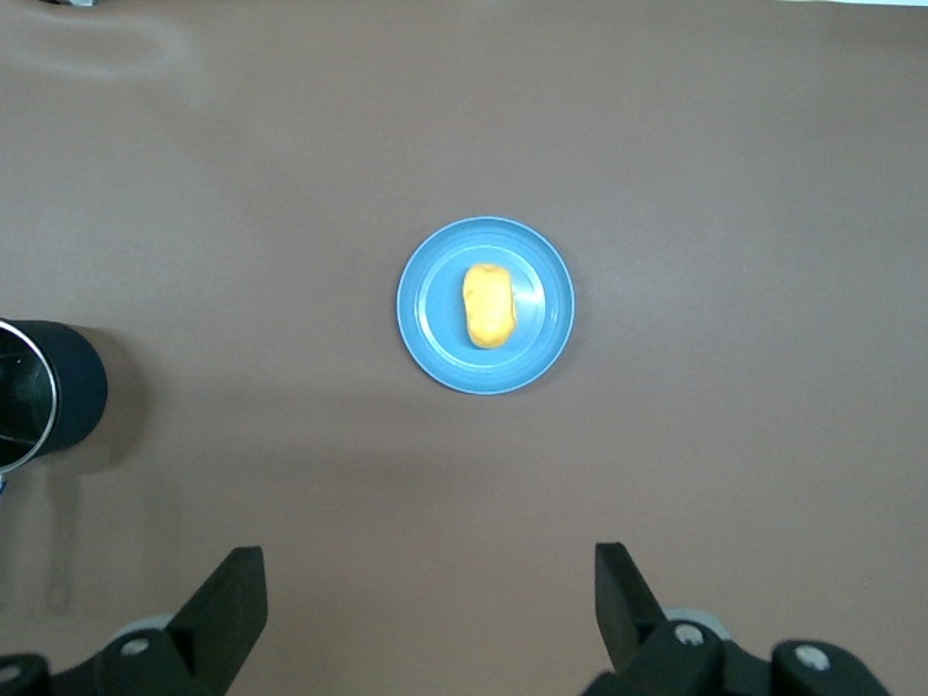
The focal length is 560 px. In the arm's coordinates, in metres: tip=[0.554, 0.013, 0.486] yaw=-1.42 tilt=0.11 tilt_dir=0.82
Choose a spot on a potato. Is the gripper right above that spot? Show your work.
Potato: pixel (490, 305)
Spot straight below the gripper: (482, 391)
Offset right in the picture ≈ 0.010 m
Offset up in the picture ≈ 0.095 m
Picture right, in the arm's axes = (cos(yaw), sin(yaw)) = (cos(-1.42), sin(-1.42)) = (0.150, -0.989)
Picture up, in the arm's axes = (-sin(yaw), cos(yaw)) = (0.989, 0.150)
Move = offset right × picture right + offset up × picture up = 0.010 × (0.150, -0.989) + 0.095 × (0.989, 0.150) = (0.095, 0.004) m
Target = tip + move = (0.554, 0.013) + (0.095, 0.004) = (0.649, 0.017) m
Distance to move = √(0.095² + 0.004²) = 0.095 m
Lined up (within 0.02 m)? 0.095 ≥ 0.02, so no
